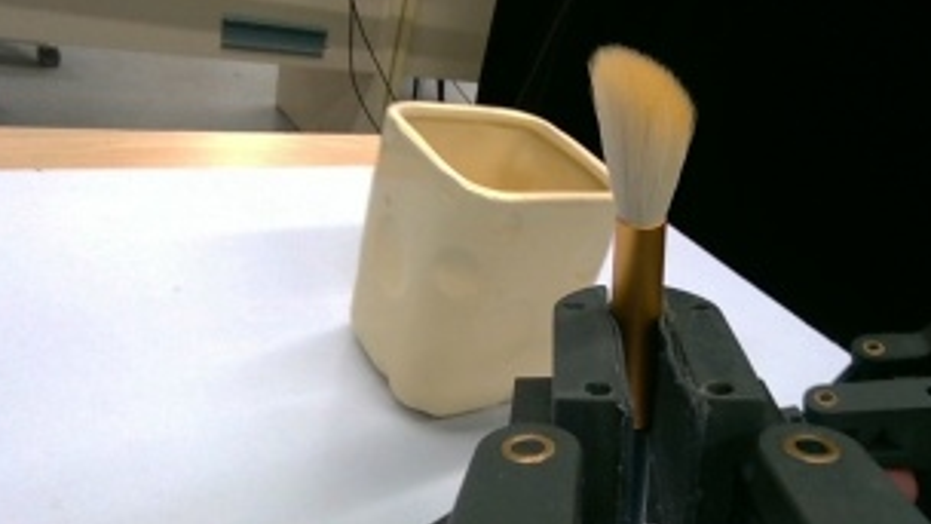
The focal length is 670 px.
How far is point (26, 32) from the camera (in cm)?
111.0
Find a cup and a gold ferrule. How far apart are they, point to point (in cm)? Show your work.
Cup: at (488, 216), depth ~ 22.0 cm
Gold ferrule: at (638, 240), depth ~ 9.3 cm
Difference across the image ~ 4.0 cm
Depth difference = 22.0 - 9.3 = 12.7 cm
Distance = sqrt(difference across the image**2 + depth difference**2) = sqrt(4.0**2 + 12.7**2) = 13.3 cm
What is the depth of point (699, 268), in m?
0.491
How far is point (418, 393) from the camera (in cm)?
26.3
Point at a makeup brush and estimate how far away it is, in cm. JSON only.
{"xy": [641, 99], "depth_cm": 8.6}
